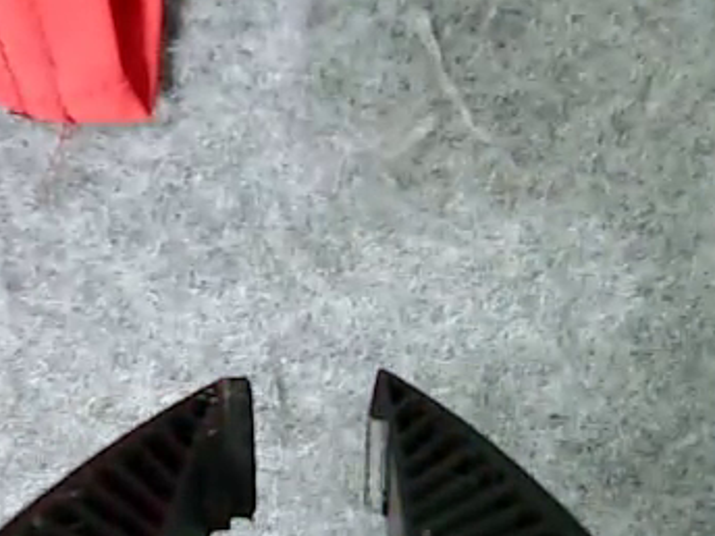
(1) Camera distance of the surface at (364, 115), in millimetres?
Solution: around 156 millimetres
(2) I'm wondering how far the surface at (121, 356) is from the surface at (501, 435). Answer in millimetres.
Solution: around 72 millimetres
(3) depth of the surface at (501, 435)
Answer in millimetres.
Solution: around 179 millimetres
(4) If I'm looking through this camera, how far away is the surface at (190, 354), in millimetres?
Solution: around 170 millimetres
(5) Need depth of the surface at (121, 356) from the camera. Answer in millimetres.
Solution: around 169 millimetres
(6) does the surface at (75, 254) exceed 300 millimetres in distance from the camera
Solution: no
